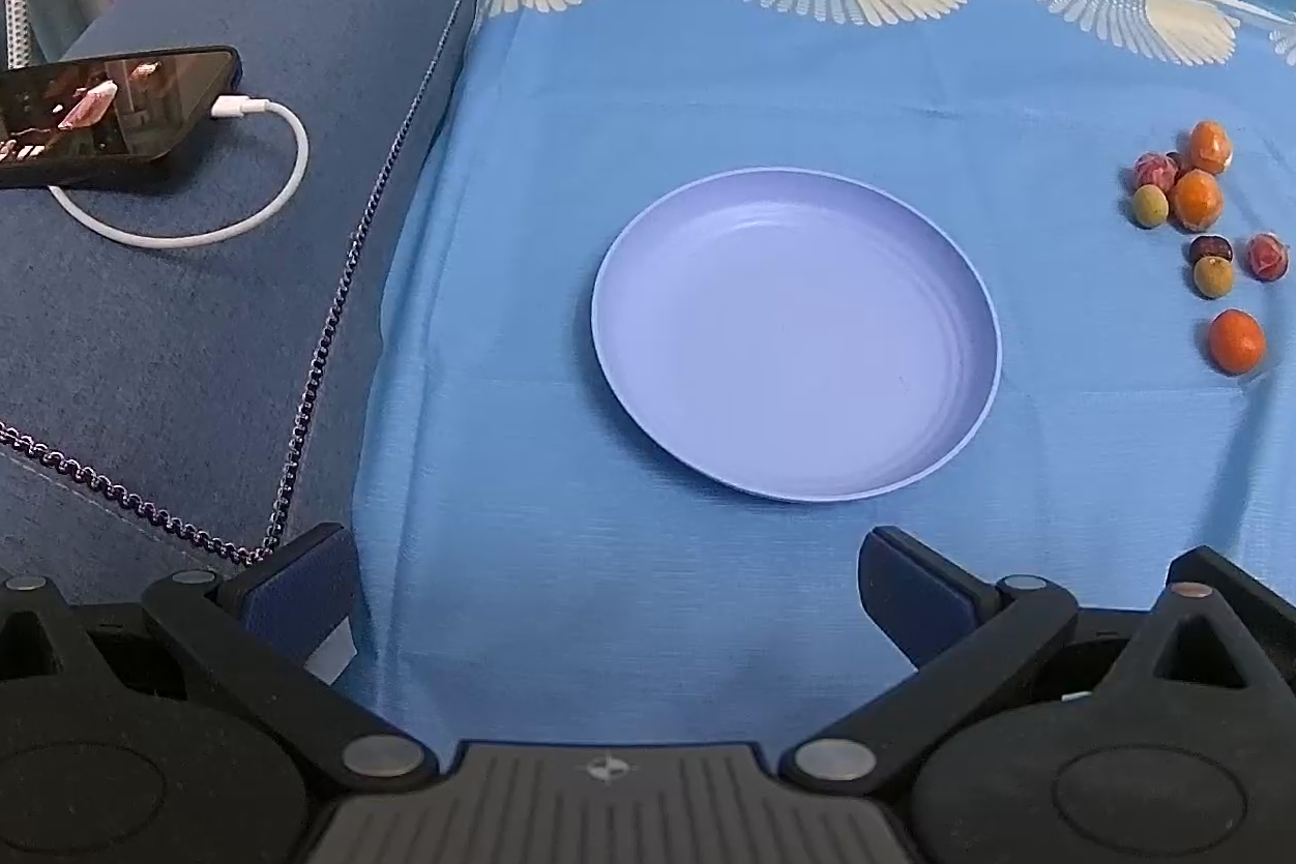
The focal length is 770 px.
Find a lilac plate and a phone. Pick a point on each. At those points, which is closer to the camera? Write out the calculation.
Lilac plate: pixel (789, 329), depth ≈ 37.7 cm
Phone: pixel (98, 119), depth ≈ 25.2 cm
Comparison: 25.2 < 37.7
Answer: phone
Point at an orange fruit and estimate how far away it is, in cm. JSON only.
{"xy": [1237, 338], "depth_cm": 33.2}
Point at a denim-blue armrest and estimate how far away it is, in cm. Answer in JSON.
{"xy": [168, 370], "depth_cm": 23.8}
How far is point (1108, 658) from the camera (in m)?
0.079
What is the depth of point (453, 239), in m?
0.422
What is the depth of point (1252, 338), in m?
0.328
